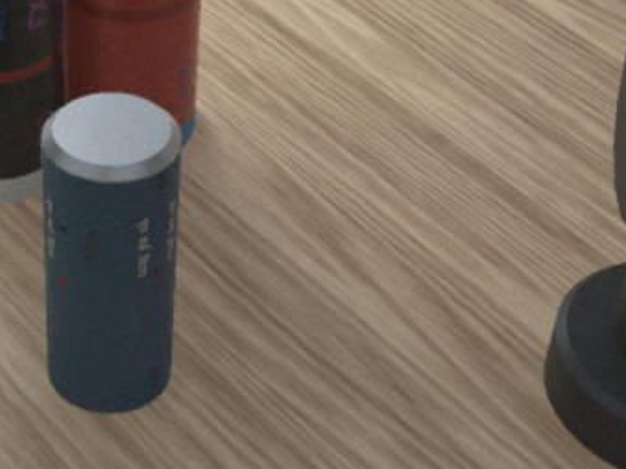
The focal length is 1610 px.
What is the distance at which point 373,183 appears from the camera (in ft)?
2.65

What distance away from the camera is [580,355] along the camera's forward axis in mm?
677

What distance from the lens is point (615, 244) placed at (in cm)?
78.7

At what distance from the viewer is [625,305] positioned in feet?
2.21

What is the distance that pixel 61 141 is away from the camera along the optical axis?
595mm

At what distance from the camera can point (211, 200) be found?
2.578 feet
